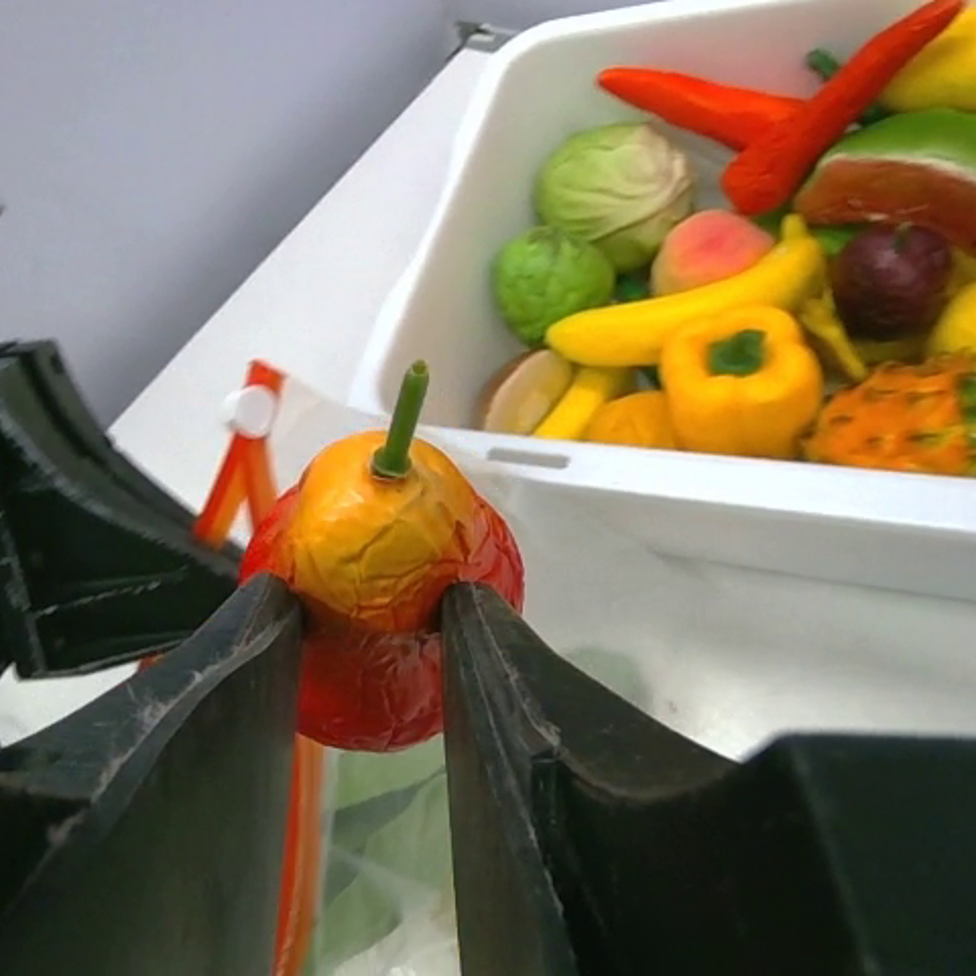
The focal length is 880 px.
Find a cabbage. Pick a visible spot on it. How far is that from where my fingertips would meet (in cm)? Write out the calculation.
Where the fingertips would meet: pixel (370, 591), depth ≈ 14.9 cm
Cabbage: pixel (615, 184), depth ≈ 52.8 cm
Forward = object depth - fingertip depth = 52.8 - 14.9 = 37.9 cm
Right of the fingertips ≈ 14.1 cm
Down from the fingertips ≈ -19.9 cm
Distance = sqrt(forward^2 + right^2 + down^2) = sqrt(37.9^2 + 14.1^2 + (-19.9)^2) = 45.1 cm
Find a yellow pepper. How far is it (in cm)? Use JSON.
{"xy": [743, 377], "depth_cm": 42.2}
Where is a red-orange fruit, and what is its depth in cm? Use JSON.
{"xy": [385, 590], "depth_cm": 13.0}
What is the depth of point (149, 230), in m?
0.725
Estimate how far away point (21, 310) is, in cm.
68.6
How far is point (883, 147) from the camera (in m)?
0.426
